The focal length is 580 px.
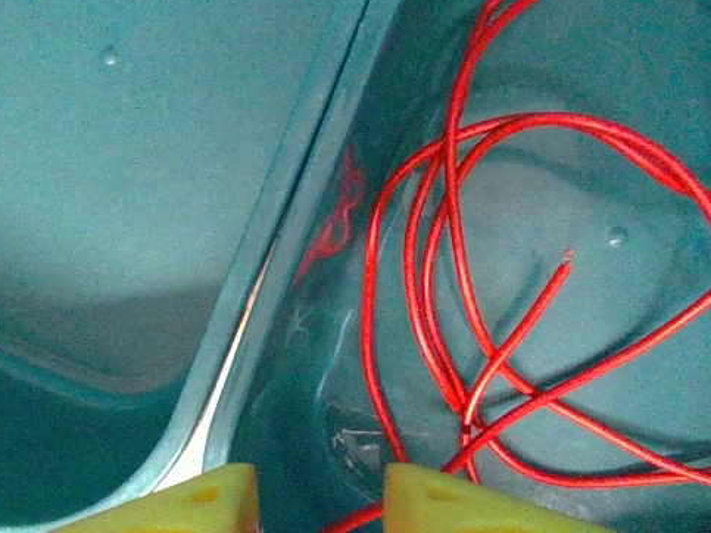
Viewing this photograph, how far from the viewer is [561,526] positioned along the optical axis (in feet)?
0.230

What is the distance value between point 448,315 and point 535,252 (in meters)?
0.032

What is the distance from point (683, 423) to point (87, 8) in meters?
0.223

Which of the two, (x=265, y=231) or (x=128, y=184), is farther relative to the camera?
(x=128, y=184)

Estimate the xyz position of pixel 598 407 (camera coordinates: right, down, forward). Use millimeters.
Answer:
(72, 42, 175)

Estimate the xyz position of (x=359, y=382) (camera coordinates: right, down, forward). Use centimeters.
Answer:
(0.1, 3.5, 17.6)

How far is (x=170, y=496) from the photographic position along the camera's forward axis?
3.00 inches

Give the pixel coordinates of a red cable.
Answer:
[520,337]

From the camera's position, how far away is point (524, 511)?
0.074 metres

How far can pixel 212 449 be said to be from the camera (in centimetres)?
11.6

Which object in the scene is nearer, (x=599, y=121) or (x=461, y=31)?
(x=599, y=121)

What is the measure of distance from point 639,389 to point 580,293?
1.30 inches

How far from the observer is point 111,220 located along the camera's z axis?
0.180 meters

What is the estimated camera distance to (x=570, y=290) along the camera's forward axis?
17.4 cm

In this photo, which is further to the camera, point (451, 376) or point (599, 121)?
point (451, 376)

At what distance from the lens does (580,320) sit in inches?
6.87

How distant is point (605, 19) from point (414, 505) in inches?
6.11

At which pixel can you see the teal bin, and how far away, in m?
(546,97), 0.174 m

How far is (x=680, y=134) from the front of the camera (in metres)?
0.172
